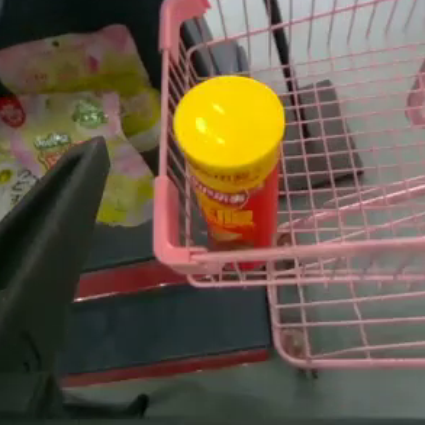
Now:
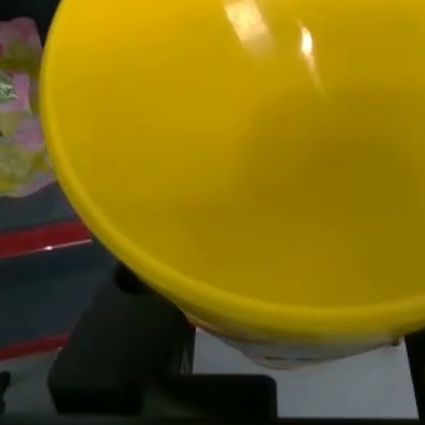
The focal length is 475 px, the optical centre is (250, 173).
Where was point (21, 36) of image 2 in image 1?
[115, 47]
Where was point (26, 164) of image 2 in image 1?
[131, 193]
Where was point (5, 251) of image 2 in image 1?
[120, 287]
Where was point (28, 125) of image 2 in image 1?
[124, 151]
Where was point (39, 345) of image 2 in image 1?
[177, 368]
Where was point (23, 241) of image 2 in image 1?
[138, 276]
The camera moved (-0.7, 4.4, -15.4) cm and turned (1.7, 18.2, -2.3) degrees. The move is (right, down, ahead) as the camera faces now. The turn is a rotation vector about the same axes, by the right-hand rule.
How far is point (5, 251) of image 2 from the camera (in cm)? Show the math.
Match in image 1: (120, 287)
Lens distortion: small
Corrected for the turn = (120, 287) rotated by (-1.7, -18.2, 2.3) degrees = (-72, 312)
Parallax in x = -72 − 5 = -77 px
Pixels from centre = -72 − 250 = -322 px
Depth = (focal length × move right − pixels from centre × move ahead) / parallax = (475 × (-0.7) − (-322) × (-15.4)) / (-77) = (-332.5 − 4958.8) / (-77) = -5291.3 / (-77) = 68.7 cm
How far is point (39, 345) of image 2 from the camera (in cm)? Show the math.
Match in image 1: (177, 368)
Lens distortion: small
Corrected for the turn = (177, 368) rotated by (-1.7, -18.2, 2.3) degrees = (-3, 401)
Parallax in y = 401 − 345 = 56 px
Pixels from centre = 401 − 173 = 228 px
Depth = (focal length × move down − pixels from centre × move ahead) / parallax = (475 × 4.4 − 228 × (-15.4)) / 56 = (2090 − (-3511.2)) / 56 = 5601.2 / 56 = 100.0 cm
